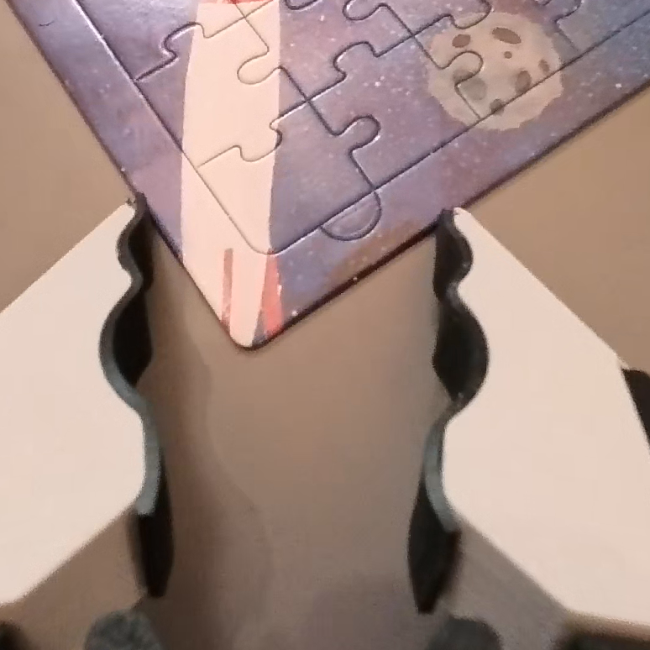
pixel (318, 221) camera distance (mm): 152
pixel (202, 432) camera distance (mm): 143
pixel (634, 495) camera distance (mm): 76
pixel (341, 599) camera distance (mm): 140
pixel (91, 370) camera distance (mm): 88
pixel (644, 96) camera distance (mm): 162
